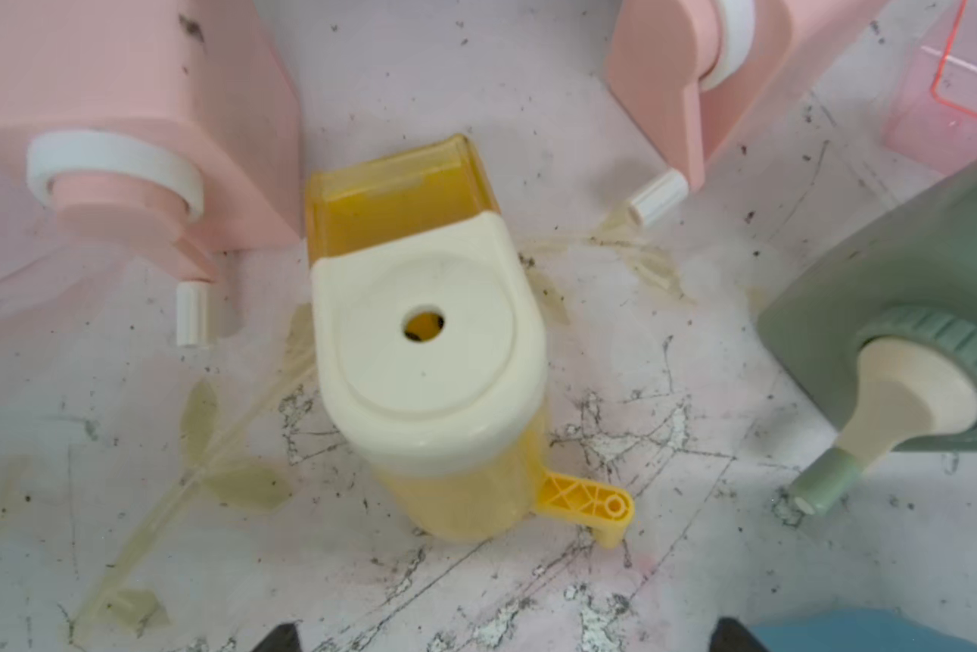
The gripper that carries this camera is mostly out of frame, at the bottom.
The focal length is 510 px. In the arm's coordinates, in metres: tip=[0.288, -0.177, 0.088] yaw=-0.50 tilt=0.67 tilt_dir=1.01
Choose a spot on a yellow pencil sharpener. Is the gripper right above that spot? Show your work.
Yellow pencil sharpener: at (428, 320)
Going straight down, the gripper lands at: (496, 572)
Offset right in the picture ≈ -0.017 m
Offset up in the picture ≈ 0.060 m
Picture right, in the arm's axes = (cos(yaw), sin(yaw)) = (cos(-0.50), sin(-0.50)) = (0.878, -0.479)
Picture up, in the arm's axes = (-sin(yaw), cos(yaw)) = (0.479, 0.878)
Move = offset right · picture right + offset up · picture up = -0.017 · (0.878, -0.479) + 0.060 · (0.479, 0.878) = (0.014, 0.061) m
New position = tip + move = (0.288, -0.177) + (0.014, 0.061) = (0.302, -0.116) m
Length of the move = √(0.014² + 0.061²) = 0.063 m
Lined up (within 0.02 m)? 0.063 ≥ 0.02, so no
